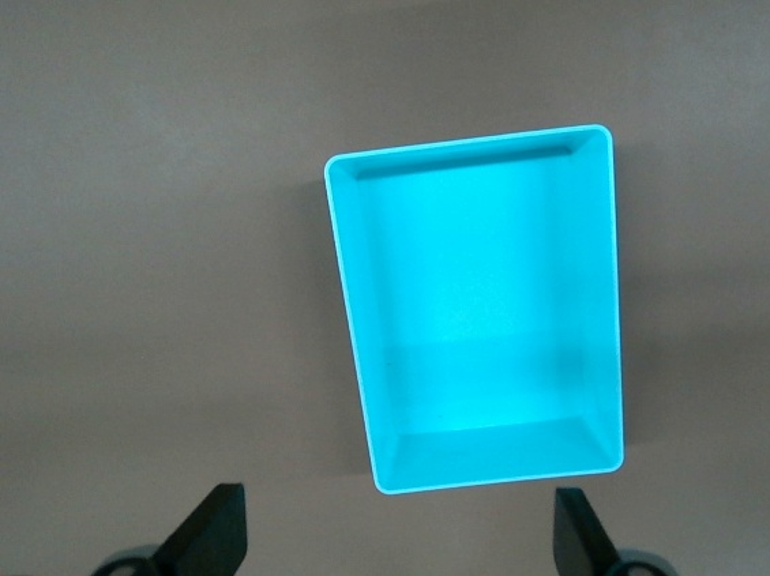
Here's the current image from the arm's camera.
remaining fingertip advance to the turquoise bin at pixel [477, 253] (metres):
0.393
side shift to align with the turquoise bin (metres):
right by 0.054
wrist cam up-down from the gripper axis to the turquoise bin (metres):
up by 0.070
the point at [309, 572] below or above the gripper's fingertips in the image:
below
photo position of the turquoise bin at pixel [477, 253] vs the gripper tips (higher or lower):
higher
